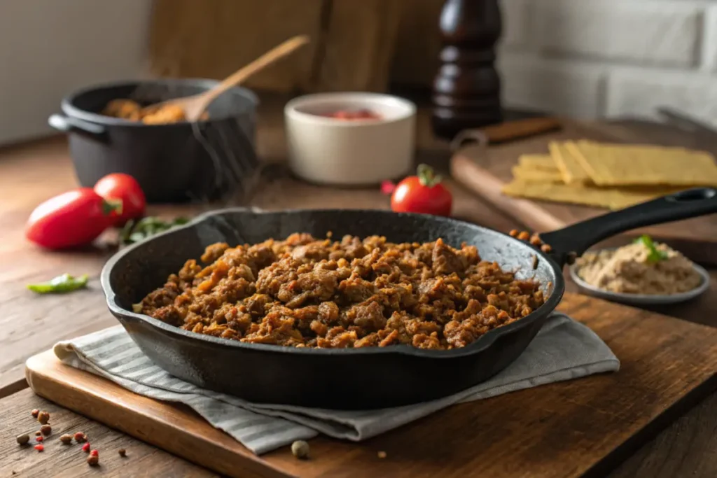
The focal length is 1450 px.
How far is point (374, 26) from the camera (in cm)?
145.7
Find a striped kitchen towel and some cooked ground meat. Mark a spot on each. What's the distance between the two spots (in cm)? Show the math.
Striped kitchen towel: pixel (351, 425), depth ≈ 81.7 cm
Cooked ground meat: pixel (341, 294), depth ≈ 87.5 cm
Offset across the image ≈ 7.2 cm
Depth offset = 87.5 - 81.7 = 5.8 cm
Straight-line distance = √(offset across the image² + depth offset²) = √(7.2² + 5.8²) = 9.2 cm
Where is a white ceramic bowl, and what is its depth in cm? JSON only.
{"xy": [350, 138], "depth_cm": 124.1}
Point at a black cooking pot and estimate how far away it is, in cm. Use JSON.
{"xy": [165, 144], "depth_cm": 118.2}
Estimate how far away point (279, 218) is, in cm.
100.1
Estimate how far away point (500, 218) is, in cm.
118.0
